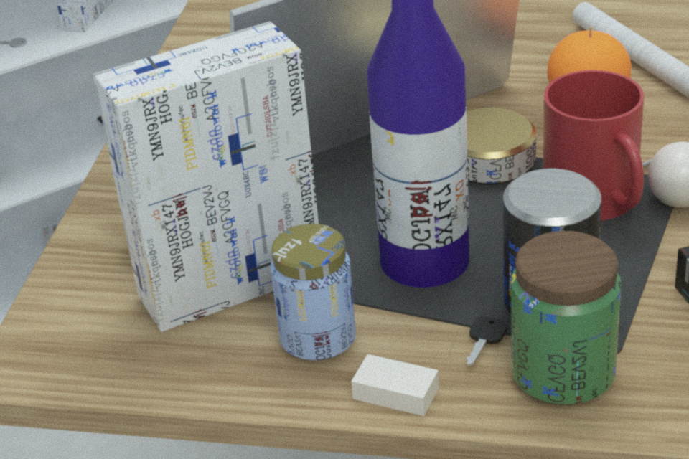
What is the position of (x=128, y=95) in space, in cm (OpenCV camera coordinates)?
(-15.8, -9.7, 101.5)

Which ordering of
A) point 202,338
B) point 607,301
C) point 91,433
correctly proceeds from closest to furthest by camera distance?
point 607,301
point 202,338
point 91,433

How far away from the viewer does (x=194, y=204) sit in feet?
3.548

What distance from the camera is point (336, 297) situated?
105.9 cm

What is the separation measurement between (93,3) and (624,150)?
4.086 ft

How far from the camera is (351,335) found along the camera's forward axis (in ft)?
3.591

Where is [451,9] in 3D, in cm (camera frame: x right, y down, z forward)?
(9.9, -20.5, 129.6)

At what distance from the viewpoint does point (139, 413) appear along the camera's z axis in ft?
3.486

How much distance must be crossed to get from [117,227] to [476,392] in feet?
1.279

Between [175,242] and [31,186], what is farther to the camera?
[31,186]

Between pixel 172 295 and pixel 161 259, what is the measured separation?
0.125 ft

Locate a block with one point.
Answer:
(395, 384)

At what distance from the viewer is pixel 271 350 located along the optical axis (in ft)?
3.639

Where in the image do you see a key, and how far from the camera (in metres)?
(485,335), 1.095 metres

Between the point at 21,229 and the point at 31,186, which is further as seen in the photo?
the point at 21,229

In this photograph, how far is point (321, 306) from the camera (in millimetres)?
1057

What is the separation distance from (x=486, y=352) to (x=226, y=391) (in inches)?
8.07

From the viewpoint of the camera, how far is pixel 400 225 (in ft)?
3.685

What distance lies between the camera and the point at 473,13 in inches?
51.77
